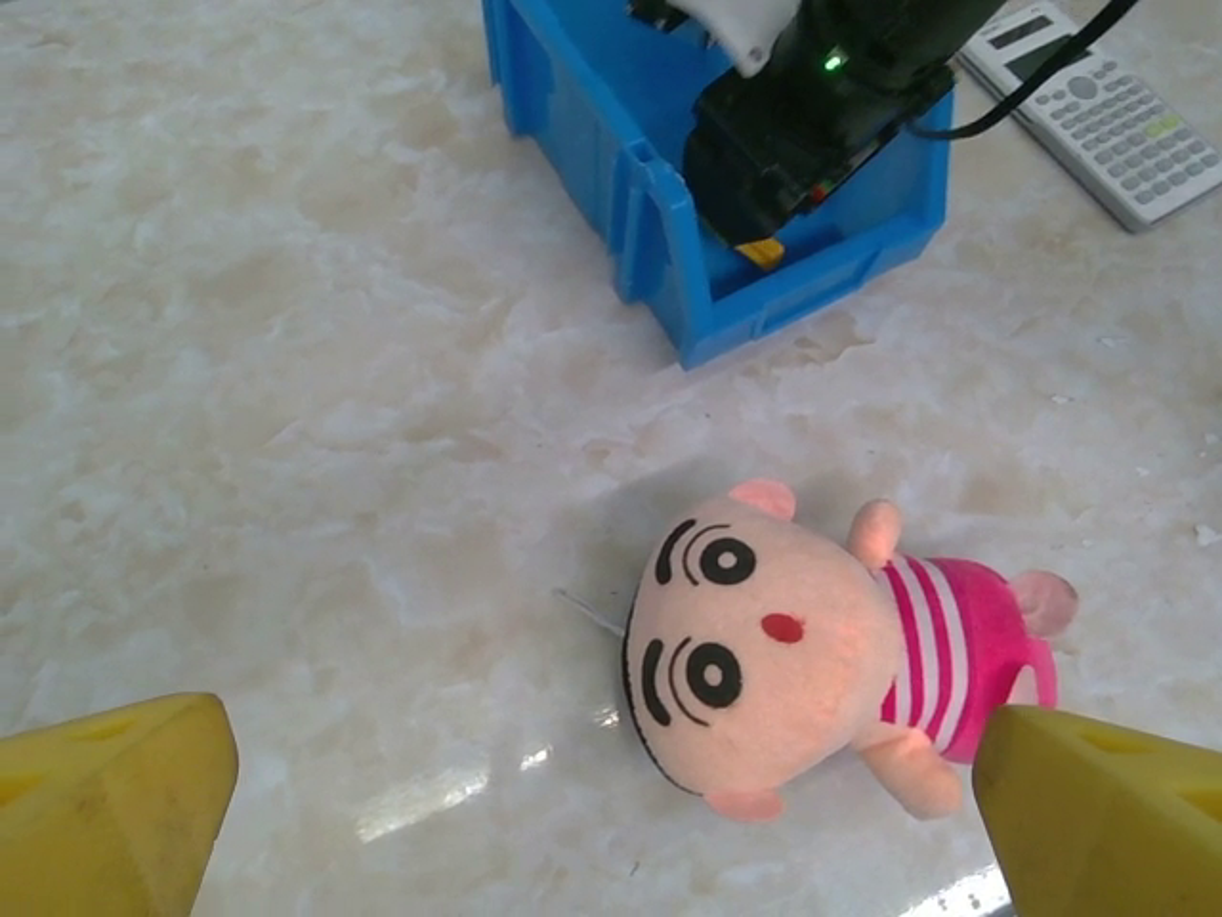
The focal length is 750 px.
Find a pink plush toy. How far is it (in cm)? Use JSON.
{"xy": [802, 648], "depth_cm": 26.9}
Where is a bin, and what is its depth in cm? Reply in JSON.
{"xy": [571, 115], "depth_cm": 37.7}
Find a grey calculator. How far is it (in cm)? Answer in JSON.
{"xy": [1098, 106], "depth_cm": 46.5}
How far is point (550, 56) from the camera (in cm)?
35.5
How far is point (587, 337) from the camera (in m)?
0.41
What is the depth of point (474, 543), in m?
0.37
